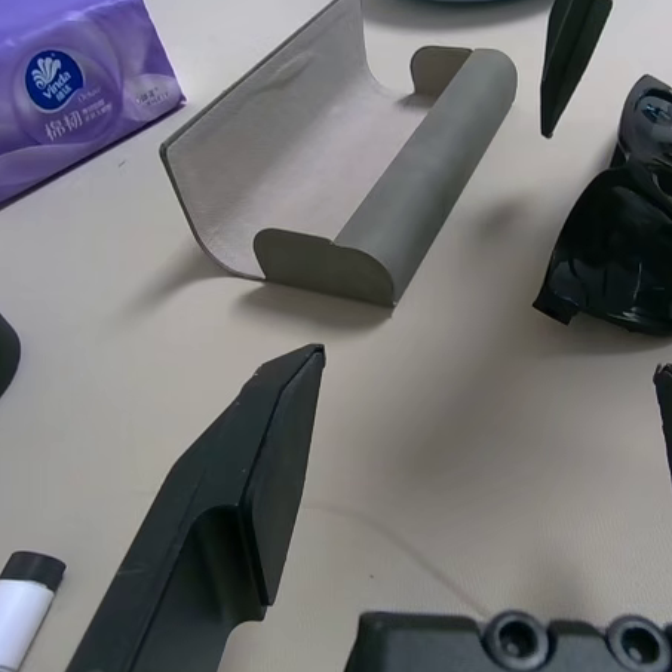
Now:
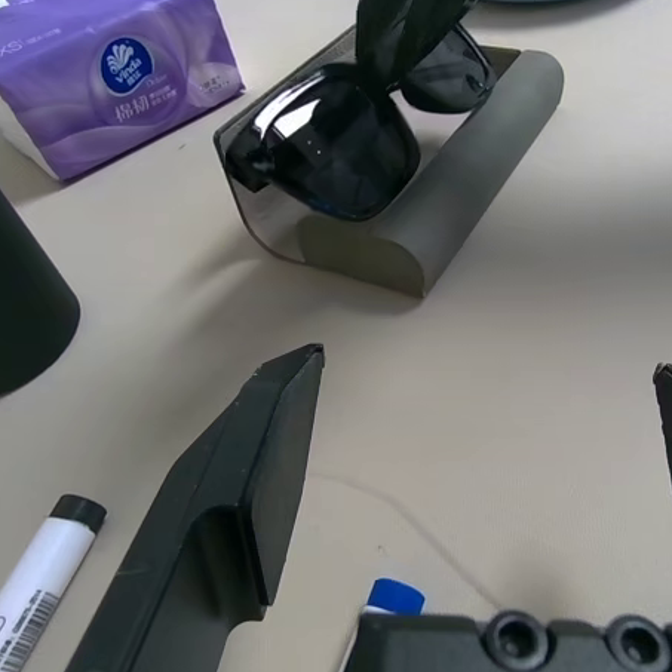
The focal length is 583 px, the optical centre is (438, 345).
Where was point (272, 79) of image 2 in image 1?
[215, 89]
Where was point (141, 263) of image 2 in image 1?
[86, 290]
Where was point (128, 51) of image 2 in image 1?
[55, 64]
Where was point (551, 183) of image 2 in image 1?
[512, 182]
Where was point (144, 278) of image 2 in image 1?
[91, 305]
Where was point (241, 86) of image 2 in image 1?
[181, 98]
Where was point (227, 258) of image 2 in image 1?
[181, 279]
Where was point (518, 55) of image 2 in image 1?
[469, 54]
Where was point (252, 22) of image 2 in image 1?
[188, 32]
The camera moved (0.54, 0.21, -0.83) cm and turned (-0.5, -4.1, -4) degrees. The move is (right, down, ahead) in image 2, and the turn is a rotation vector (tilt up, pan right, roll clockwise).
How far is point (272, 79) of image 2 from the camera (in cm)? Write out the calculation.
Match in image 1: (215, 89)
Lens distortion: small
Without the rotation = (215, 89) rotated by (0.5, 4.1, 4) degrees = (279, 76)
Parallax in x = 279 - 272 = 7 px, too small to triangulate
Estimated depth ~ 36.3 cm
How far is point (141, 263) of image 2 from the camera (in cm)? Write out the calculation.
Match in image 1: (86, 290)
Lens distortion: small
Without the rotation = (86, 290) rotated by (0.5, 4.1, 4) degrees = (145, 265)
Parallax in x = 145 - 141 = 4 px, too small to triangulate
Estimated depth ~ 25.9 cm
